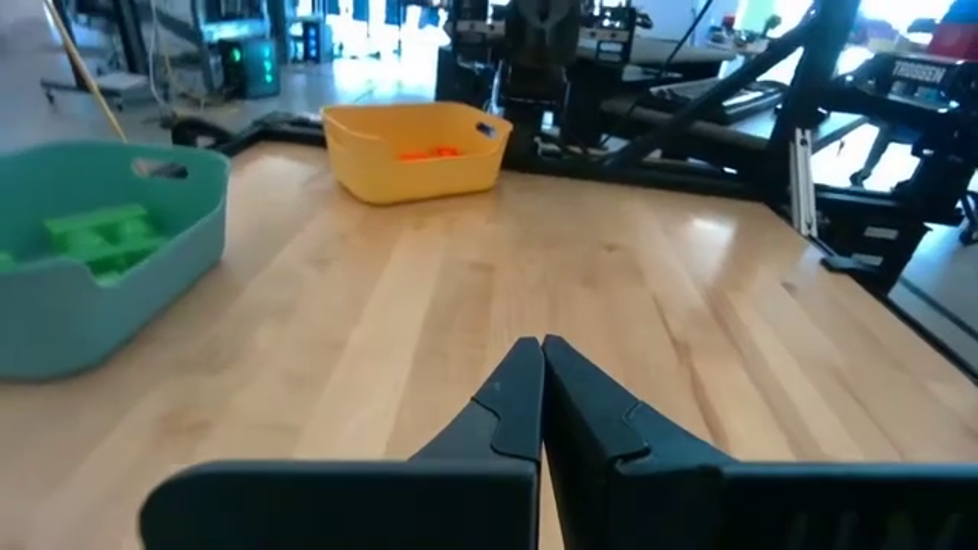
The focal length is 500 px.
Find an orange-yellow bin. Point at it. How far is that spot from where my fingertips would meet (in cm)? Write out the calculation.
Where the fingertips would meet: at (539, 366), depth ≈ 11.0 cm
Orange-yellow bin: at (385, 182), depth ≈ 52.3 cm
Forward = object depth − fingertip depth = 52.3 − 11.0 = 41.3 cm
Right of the fingertips ≈ -12.4 cm
Down from the fingertips ≈ -12.2 cm
Straight-line distance = √(forward² + right² + down²) = √(41.3² + (-12.4)² + (-12.2)²) = 44.8 cm
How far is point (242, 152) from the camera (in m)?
0.640
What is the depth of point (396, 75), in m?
4.716
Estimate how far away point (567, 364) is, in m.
0.089
